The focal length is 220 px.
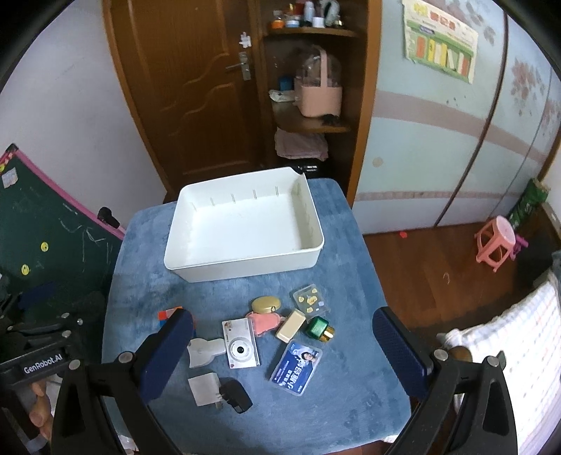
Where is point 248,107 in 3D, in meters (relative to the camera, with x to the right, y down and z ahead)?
(-0.214, -0.842, 1.089)

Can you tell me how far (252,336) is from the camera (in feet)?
1.106

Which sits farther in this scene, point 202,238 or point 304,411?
point 202,238

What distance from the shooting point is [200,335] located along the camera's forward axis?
0.368 m

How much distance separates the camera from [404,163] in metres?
0.823

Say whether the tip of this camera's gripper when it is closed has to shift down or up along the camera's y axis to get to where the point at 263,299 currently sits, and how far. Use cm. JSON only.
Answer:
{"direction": "down", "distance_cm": 5.6}

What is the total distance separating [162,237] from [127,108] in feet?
3.629

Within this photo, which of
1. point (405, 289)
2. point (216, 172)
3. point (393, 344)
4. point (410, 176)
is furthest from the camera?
point (216, 172)

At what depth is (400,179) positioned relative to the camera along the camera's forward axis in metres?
0.903

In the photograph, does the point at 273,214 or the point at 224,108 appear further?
the point at 224,108

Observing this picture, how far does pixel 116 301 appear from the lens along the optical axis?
0.408 meters

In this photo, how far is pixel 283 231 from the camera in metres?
0.494

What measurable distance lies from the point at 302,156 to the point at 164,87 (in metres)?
0.944

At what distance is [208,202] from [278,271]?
10.78 inches

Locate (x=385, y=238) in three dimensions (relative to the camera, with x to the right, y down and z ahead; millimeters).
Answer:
(630, -54, 1247)

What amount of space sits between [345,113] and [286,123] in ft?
0.805

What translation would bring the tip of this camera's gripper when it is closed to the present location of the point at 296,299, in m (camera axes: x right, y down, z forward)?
(0.021, 0.056, 0.249)

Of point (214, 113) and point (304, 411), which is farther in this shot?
point (214, 113)

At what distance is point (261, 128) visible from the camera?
122.3 centimetres

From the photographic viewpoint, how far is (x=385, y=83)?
51.5 cm

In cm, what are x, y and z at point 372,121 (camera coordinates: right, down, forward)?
(32.5, -46.5, 65.1)

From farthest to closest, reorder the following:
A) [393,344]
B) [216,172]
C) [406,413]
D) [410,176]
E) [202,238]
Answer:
1. [216,172]
2. [410,176]
3. [202,238]
4. [406,413]
5. [393,344]

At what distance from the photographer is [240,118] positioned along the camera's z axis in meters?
1.146

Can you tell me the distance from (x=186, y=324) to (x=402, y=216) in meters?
1.304

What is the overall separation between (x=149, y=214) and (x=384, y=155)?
35.92 inches

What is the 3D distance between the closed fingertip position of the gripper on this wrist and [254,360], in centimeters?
25.0

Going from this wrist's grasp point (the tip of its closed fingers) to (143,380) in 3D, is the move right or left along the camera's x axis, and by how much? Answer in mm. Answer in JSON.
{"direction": "left", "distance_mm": 53}
